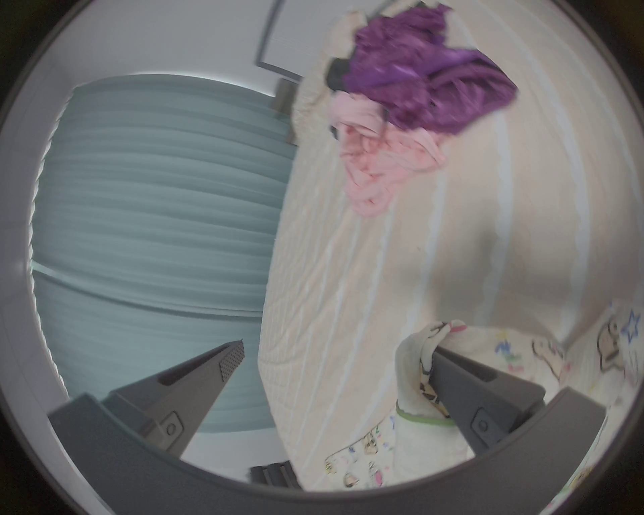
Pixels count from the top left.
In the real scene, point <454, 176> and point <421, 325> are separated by 179 mm, point to point.
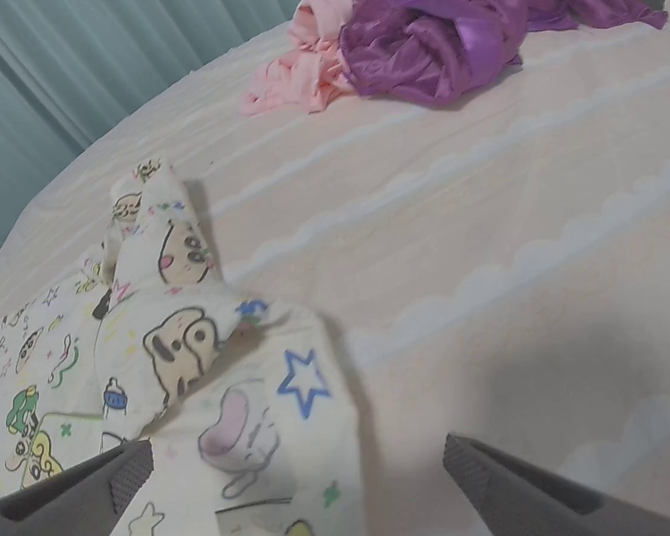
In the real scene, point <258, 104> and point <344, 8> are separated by 144 mm, point to point.
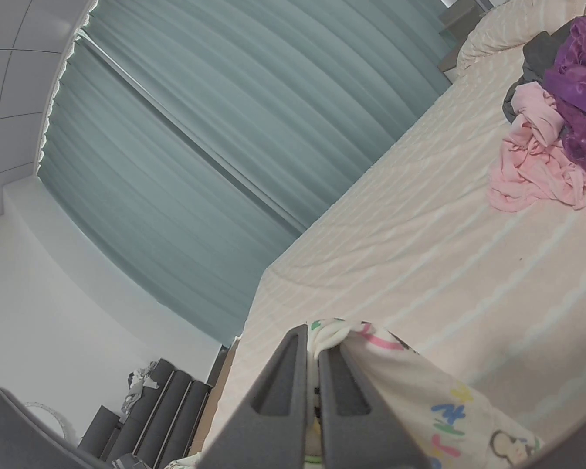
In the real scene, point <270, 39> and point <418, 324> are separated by 1498 mm, point to point.
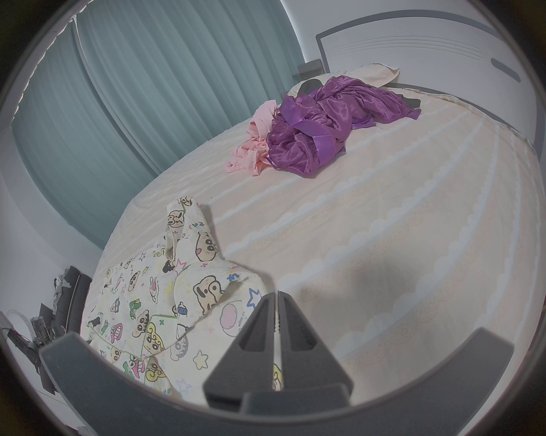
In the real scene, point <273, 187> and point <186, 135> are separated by 1341 mm, point to point.
